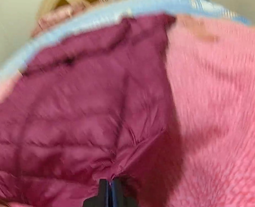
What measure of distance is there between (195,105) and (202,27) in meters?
0.25

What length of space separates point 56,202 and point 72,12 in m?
1.67

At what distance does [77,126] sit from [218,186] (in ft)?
0.53

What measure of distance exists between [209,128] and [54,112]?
0.20m

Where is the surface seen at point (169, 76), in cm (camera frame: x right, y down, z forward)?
(6.2, -4.2, 24.5)

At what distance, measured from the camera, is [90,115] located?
20.1cm

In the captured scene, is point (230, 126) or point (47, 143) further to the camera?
point (47, 143)

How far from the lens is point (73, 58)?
0.36 m

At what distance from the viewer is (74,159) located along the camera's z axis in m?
0.16

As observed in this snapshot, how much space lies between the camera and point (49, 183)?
0.16 metres

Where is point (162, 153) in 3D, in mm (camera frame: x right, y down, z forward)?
(36, 50, 166)

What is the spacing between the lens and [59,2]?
1723 mm

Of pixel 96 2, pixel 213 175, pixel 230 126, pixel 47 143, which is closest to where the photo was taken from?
pixel 213 175

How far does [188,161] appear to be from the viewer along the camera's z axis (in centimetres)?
15.1

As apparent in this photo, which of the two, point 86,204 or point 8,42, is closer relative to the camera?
point 86,204

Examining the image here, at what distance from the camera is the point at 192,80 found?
0.730 ft

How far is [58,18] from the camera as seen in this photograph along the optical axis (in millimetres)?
1394
